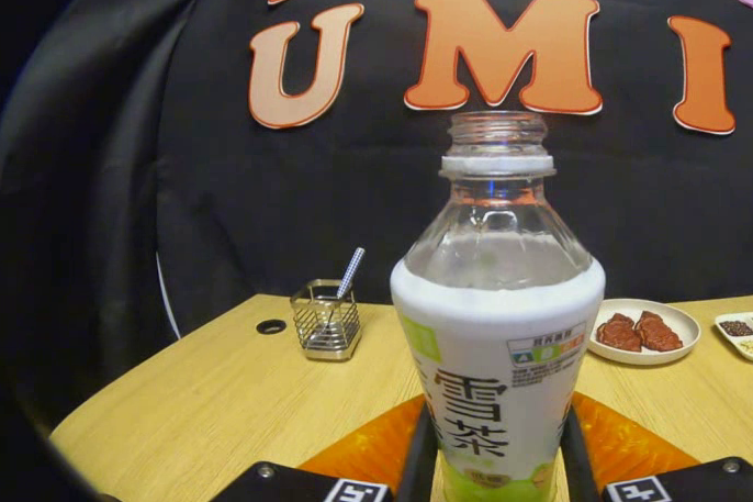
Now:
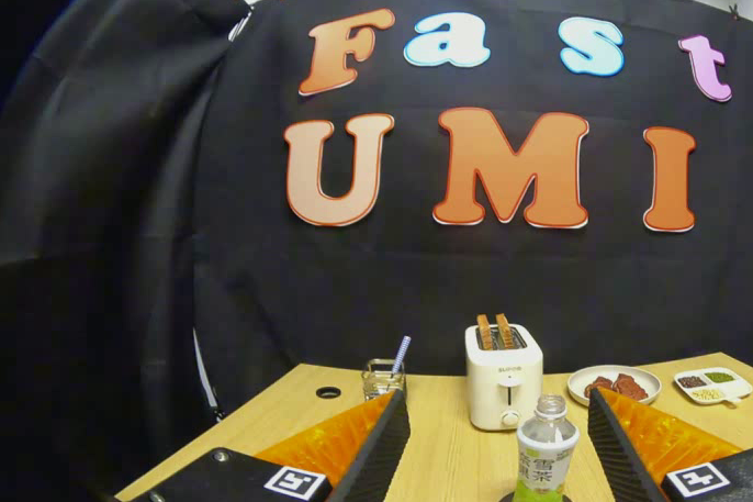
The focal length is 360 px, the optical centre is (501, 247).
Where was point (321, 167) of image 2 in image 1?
[283, 67]
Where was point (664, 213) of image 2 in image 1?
[699, 110]
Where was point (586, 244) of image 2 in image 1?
[601, 139]
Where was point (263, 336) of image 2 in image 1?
[229, 266]
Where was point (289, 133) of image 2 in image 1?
[254, 41]
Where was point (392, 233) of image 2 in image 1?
[360, 130]
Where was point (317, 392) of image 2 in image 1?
[259, 327]
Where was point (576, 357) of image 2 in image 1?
hidden
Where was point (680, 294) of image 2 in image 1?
[720, 214]
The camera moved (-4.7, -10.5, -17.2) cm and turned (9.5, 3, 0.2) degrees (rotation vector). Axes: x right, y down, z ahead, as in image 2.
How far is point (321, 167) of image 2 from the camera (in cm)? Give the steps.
Same point in image 1: (283, 67)
Lens distortion: too large to triangulate
Depth: about 74.7 cm
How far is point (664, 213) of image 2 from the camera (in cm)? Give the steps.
Same point in image 1: (699, 110)
Lens distortion: too large to triangulate
Depth: about 78.5 cm
